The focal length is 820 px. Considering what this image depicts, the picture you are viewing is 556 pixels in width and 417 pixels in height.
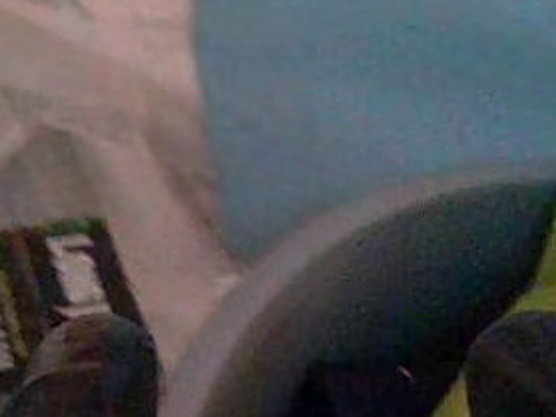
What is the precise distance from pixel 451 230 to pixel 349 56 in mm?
91

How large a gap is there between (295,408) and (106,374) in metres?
0.28

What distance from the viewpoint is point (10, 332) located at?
81.5cm

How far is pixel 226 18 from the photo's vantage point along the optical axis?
0.38 meters

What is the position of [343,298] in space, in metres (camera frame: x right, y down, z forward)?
(0.028, 0.039, 0.343)

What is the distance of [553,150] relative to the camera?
1.243 ft

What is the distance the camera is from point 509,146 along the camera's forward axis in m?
0.38

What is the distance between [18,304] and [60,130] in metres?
0.44

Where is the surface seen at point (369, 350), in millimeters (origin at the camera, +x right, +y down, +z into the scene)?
(43, 66, 370)

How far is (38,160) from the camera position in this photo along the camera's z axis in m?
1.18

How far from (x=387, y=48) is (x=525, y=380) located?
297mm

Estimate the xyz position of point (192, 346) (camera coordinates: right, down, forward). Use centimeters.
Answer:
(-3.0, 4.8, 27.7)

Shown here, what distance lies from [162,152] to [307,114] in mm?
816

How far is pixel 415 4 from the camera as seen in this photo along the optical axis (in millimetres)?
355

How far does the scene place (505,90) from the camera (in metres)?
0.37

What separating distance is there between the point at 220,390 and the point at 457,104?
0.18 m

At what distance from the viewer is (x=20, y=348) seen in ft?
2.64

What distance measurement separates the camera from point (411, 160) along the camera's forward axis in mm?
397
